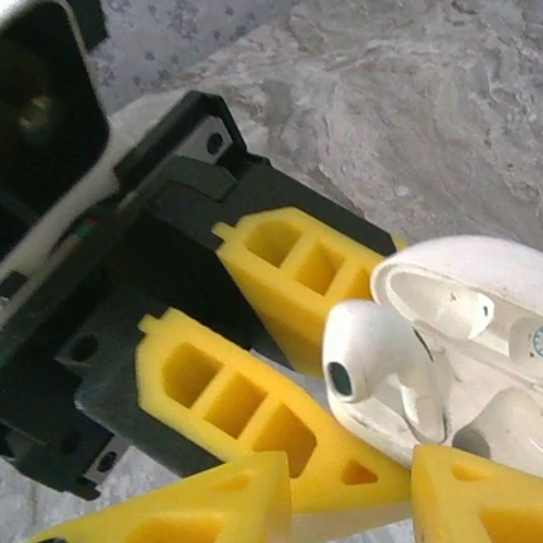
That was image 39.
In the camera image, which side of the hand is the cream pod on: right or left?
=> right
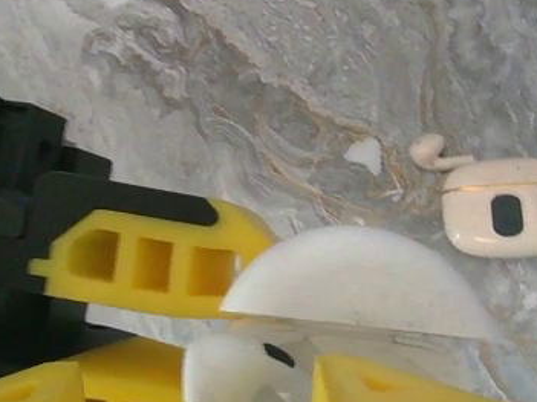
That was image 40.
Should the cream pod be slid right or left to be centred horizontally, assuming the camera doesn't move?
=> left
